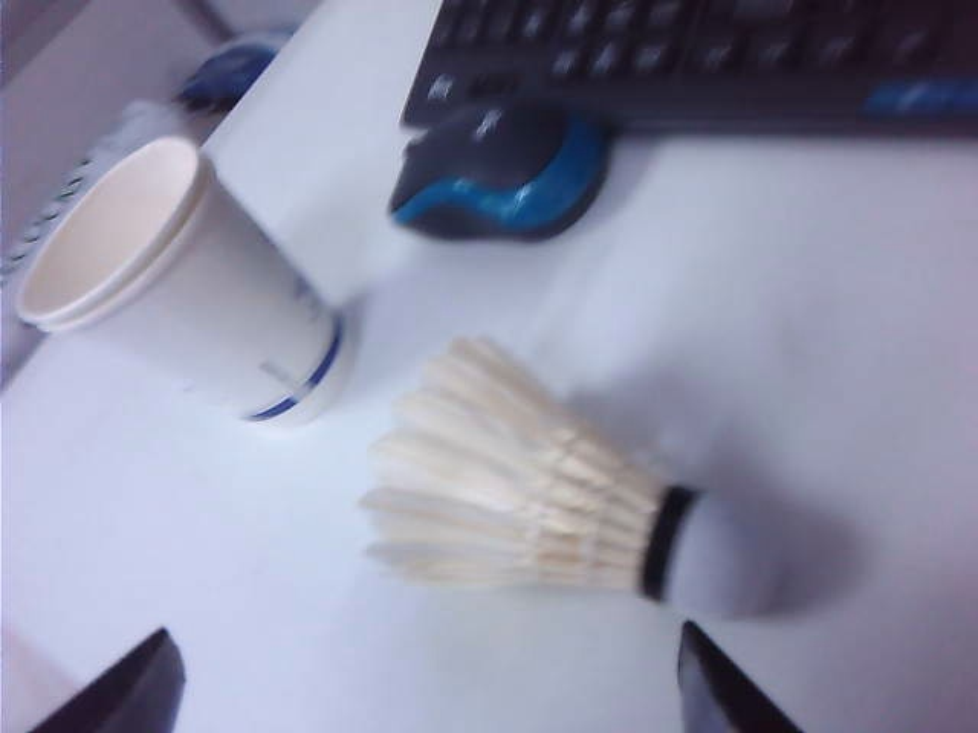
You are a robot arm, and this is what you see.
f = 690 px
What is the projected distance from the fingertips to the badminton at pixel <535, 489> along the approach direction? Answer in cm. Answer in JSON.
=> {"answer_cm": 5.4}
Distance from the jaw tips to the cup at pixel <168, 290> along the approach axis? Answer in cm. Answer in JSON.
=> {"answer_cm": 12.0}
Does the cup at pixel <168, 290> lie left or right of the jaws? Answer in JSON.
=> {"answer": "left"}
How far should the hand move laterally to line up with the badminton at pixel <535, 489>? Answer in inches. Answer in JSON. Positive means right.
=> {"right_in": 0.6}
